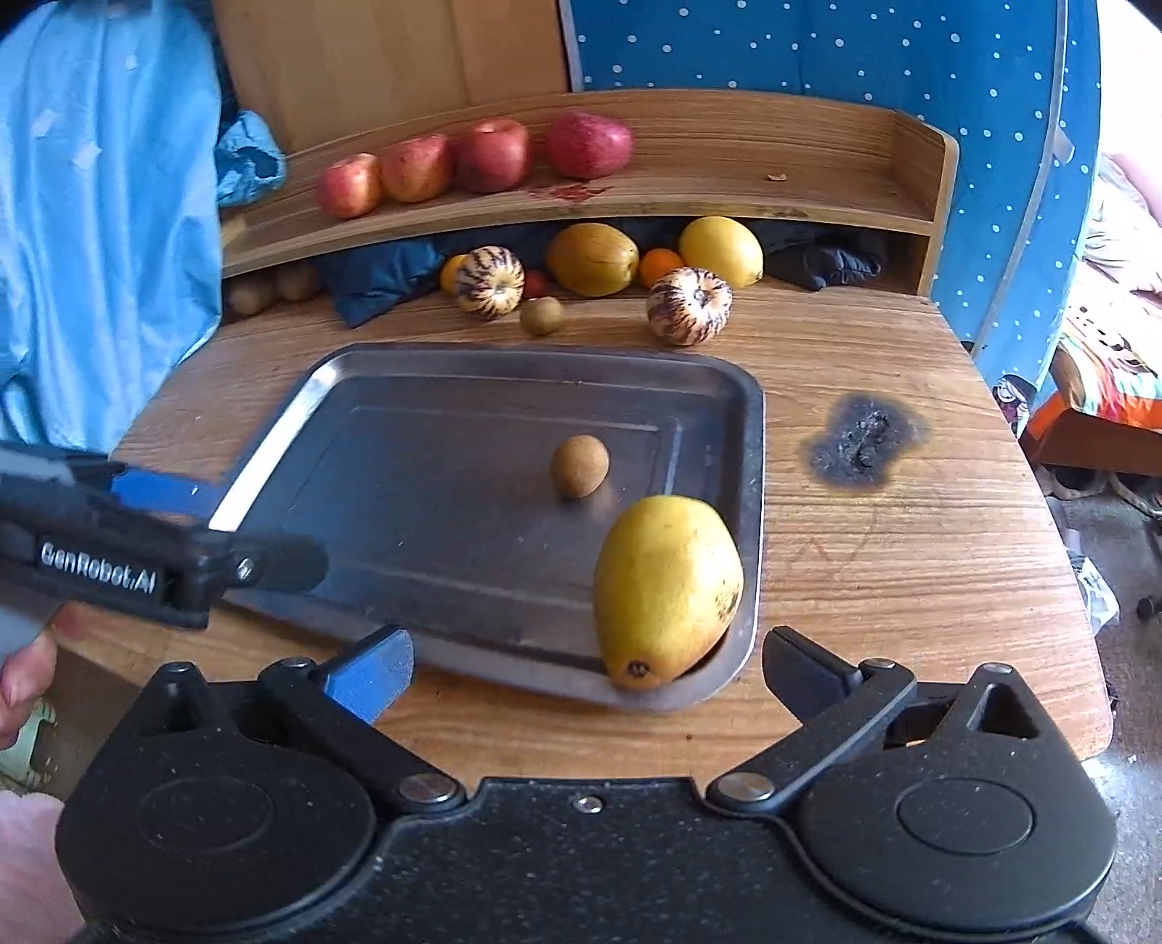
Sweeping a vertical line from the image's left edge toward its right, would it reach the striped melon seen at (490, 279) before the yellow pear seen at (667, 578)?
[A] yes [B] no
A
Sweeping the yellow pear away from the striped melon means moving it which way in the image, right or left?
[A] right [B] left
A
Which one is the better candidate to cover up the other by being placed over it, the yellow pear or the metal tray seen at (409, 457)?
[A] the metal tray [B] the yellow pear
A
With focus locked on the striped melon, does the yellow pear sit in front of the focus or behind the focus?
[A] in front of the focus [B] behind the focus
A
